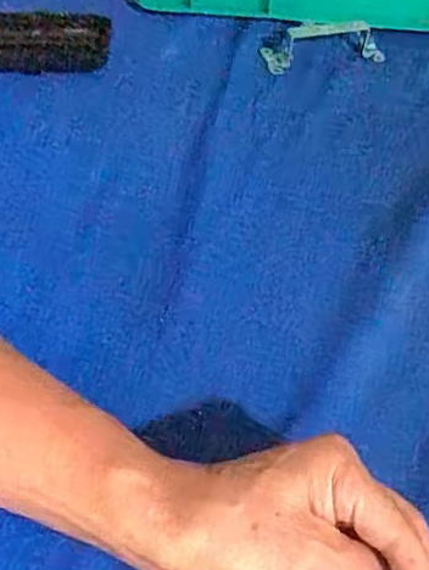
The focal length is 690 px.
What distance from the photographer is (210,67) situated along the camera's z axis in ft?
1.93

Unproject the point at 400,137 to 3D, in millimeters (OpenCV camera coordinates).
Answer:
(163, -130, 587)

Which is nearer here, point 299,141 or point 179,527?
point 179,527

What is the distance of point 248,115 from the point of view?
58.5cm

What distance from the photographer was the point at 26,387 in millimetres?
340

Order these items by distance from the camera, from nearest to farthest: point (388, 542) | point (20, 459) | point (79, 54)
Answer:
point (388, 542), point (20, 459), point (79, 54)

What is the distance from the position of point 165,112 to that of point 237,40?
3.49 inches

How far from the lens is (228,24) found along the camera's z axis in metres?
0.59

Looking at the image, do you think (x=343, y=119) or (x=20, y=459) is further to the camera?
(x=343, y=119)

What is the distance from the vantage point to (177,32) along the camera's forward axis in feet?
1.94

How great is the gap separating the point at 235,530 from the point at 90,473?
70 millimetres

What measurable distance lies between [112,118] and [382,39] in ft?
0.81

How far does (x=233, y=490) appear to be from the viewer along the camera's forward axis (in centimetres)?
30.5

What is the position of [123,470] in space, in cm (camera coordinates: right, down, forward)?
(-3.9, 8.1, 31.7)

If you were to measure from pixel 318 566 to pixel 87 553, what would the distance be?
13.7 cm

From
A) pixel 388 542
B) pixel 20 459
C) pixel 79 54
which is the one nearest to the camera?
pixel 388 542

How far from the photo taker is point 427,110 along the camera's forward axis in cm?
59.6

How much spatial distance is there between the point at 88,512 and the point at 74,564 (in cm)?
6.6

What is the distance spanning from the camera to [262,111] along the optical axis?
585 mm

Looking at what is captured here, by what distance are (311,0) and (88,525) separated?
18.79 inches

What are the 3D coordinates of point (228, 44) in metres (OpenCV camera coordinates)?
(0.012, -0.209, 0.584)

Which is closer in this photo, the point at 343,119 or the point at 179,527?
the point at 179,527

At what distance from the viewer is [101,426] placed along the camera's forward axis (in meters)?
0.34
